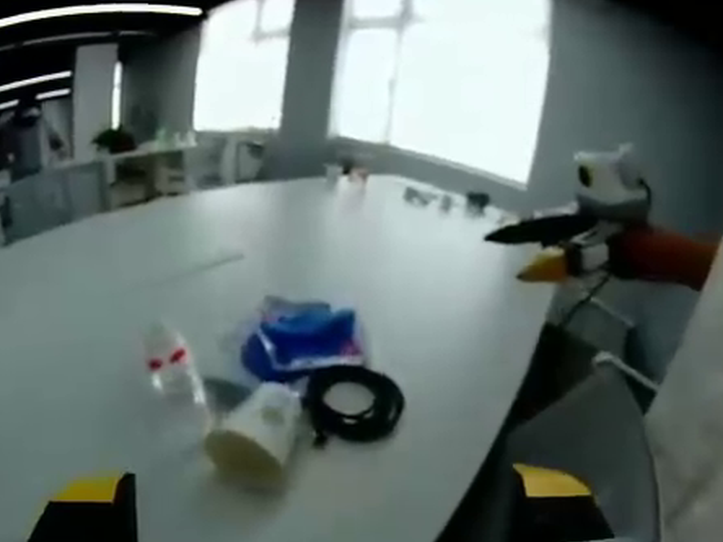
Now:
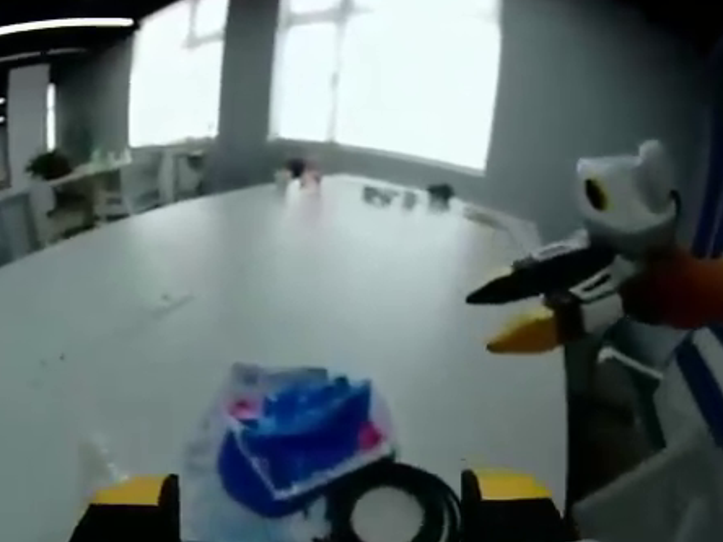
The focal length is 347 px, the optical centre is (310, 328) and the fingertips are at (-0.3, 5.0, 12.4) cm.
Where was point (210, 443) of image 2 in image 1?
[239, 337]
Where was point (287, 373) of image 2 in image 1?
[302, 304]
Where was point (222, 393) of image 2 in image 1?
[254, 312]
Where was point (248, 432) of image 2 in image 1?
[266, 325]
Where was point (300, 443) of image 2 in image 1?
[299, 340]
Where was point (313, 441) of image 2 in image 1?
[308, 341]
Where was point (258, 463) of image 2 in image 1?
[269, 346]
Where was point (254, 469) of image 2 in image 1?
[266, 350]
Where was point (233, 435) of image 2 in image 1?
[256, 333]
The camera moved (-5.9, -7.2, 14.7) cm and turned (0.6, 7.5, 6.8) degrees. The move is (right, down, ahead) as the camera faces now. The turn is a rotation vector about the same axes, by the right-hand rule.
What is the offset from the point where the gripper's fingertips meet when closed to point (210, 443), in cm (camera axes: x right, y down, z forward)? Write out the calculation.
Same point in image 1: (239, 337)
Lens distortion: too large to triangulate
Depth by eye ≈ 29.3 cm
Right of the camera ≈ -9.1 cm
Down from the camera ≈ 10.5 cm
Offset = (right, down, depth) - fingertips = (-9.1, 10.5, 29.3) - (-0.3, 5.0, 12.4) = (-8.8, 5.5, 16.9) cm
Between the fingers? no
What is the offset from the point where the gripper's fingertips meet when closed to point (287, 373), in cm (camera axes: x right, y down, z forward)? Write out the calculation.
Same point in image 1: (302, 304)
Lens distortion: small
With the camera's turn undone = (302, 304) rotated by (-0.6, -7.5, -6.8) degrees = (254, 311)
Disparity in y = 311 - 373 = -62 px
Pixels from centre = 311 - 328 = -17 px
Depth = (focal length * move down - pixels from centre * move ahead) / disparity = (347 * (-7.2) - (-17) * 14.7) / (-62) = (-2498.4 - (-249.9)) / (-62) = -2248.5 / (-62) = 36.3 cm
Right of the camera = (x - centre x) * depth / focal length = (287 - 310) * 36.3 / 347 = -2.4 cm
Down from the camera = (y - centre y) * depth / focal length = (373 - 328) * 36.3 / 347 = 4.7 cm
Offset = (right, down, depth) - fingertips = (-2.4, 4.7, 36.3) - (-0.3, 5.0, 12.4) = (-2.1, -0.3, 23.9) cm
Between the fingers? no
